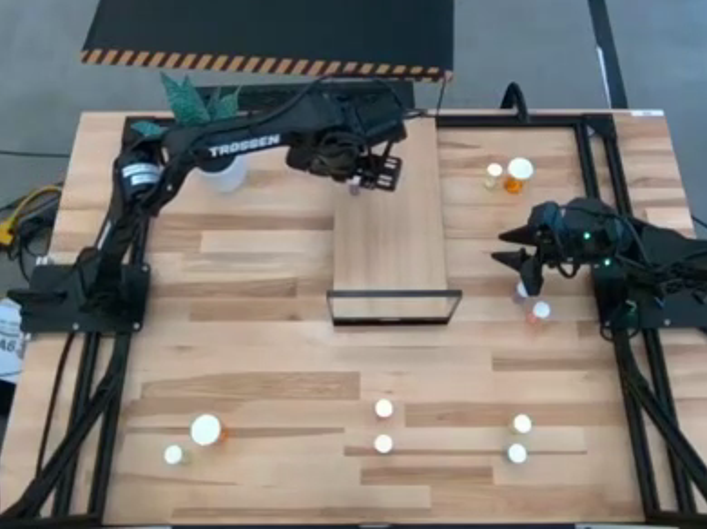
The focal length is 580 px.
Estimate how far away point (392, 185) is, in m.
0.909
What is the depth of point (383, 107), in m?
0.806
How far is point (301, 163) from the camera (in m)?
0.934
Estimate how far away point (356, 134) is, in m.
0.793
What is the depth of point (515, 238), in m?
1.037
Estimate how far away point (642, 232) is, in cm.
87.2
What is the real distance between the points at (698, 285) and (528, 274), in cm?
24.9
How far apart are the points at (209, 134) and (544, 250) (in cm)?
56.8
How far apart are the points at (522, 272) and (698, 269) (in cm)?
24.6
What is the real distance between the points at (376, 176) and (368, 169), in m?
0.019
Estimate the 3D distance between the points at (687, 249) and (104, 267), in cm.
86.4
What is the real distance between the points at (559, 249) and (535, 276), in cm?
6.6
